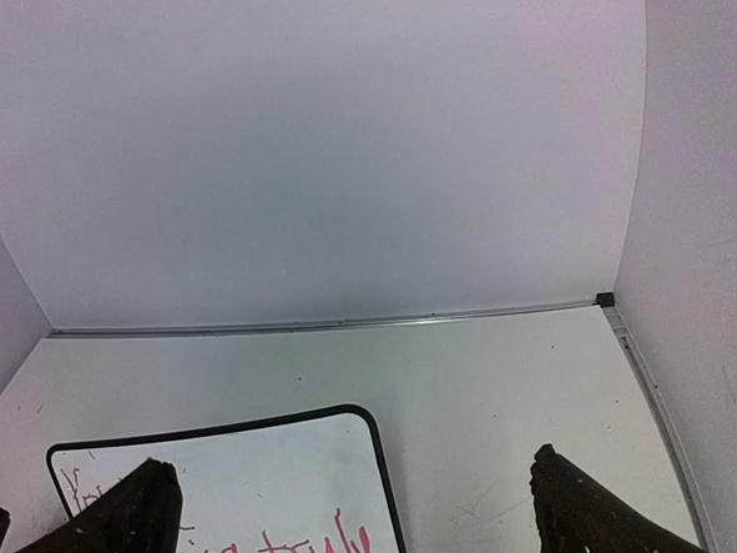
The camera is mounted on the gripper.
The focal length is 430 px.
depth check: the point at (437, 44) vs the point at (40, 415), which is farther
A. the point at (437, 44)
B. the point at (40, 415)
B. the point at (40, 415)
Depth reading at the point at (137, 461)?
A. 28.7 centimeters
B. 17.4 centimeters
A. 28.7 centimeters
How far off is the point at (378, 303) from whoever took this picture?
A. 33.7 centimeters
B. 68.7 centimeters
B. 68.7 centimeters
